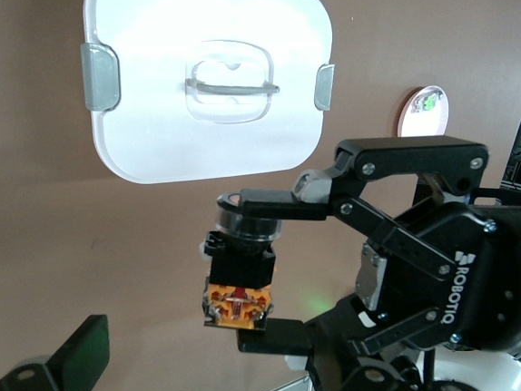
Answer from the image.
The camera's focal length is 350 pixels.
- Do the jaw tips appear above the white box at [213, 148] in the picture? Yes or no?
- No.
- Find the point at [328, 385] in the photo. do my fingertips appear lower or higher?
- Higher.
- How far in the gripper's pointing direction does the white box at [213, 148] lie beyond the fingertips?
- Approximately 28.7 cm.
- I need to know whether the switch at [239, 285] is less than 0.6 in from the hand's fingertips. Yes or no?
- No.
